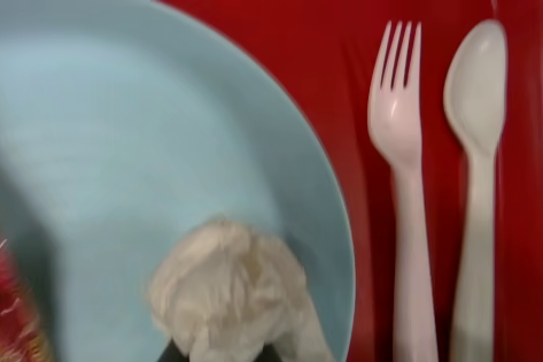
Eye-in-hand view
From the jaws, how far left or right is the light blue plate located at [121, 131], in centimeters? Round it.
3 cm left
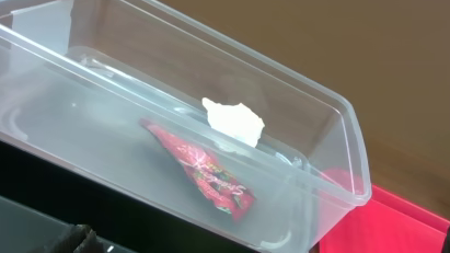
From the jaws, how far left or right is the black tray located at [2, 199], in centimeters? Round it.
19 cm left
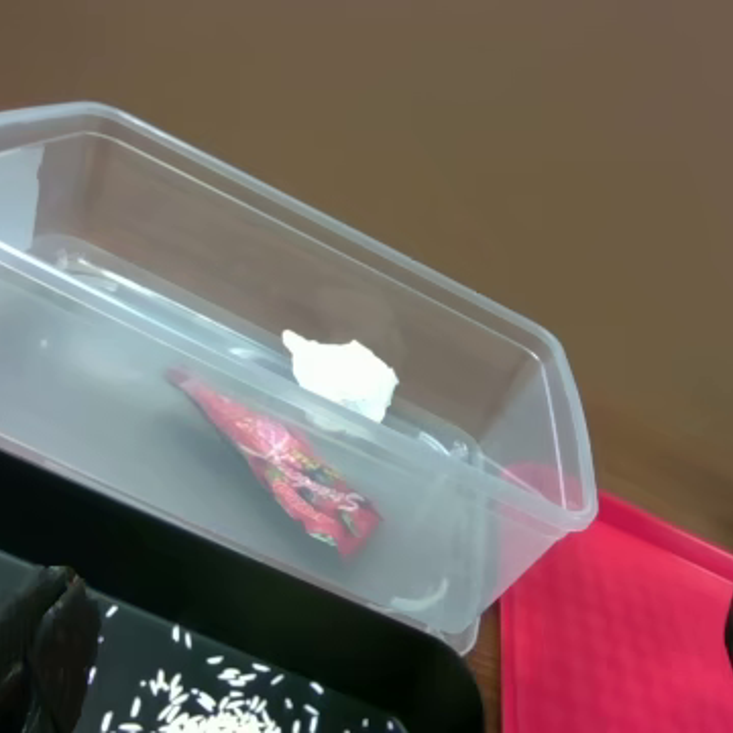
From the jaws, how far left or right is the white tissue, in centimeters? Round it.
4 cm left
